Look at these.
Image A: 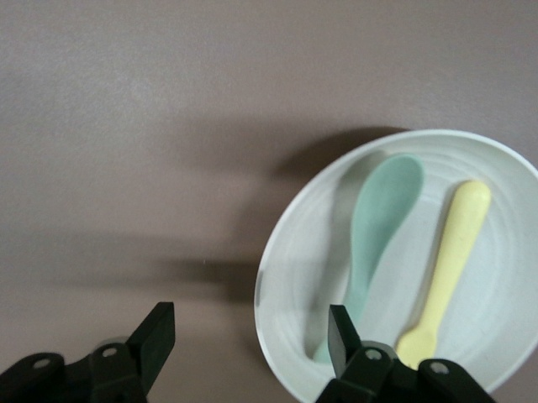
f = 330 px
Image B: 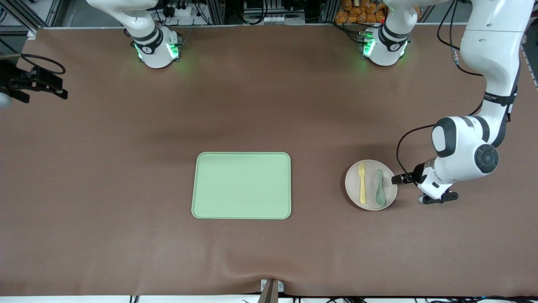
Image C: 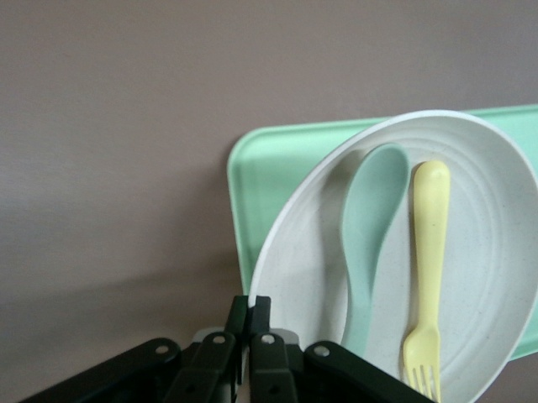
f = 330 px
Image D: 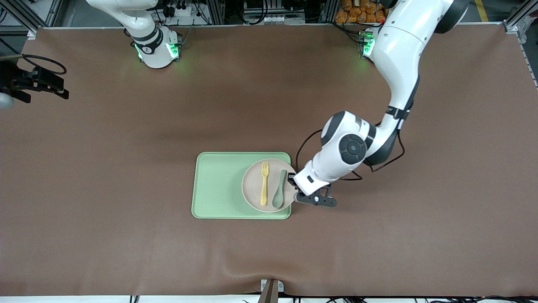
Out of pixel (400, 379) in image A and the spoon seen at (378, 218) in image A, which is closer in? pixel (400, 379) in image A
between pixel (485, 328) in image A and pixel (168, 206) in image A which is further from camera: pixel (485, 328) in image A
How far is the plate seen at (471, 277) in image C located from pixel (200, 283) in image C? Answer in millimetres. 195
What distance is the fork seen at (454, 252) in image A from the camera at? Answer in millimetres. 210
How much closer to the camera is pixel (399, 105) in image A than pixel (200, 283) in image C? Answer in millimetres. 68
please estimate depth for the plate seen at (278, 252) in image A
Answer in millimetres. 197
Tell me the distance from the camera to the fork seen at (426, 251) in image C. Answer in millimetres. 190
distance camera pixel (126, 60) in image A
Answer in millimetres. 171
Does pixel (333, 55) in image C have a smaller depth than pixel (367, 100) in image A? no
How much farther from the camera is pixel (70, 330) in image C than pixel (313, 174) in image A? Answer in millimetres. 41
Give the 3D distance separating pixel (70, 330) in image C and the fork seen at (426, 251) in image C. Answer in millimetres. 255
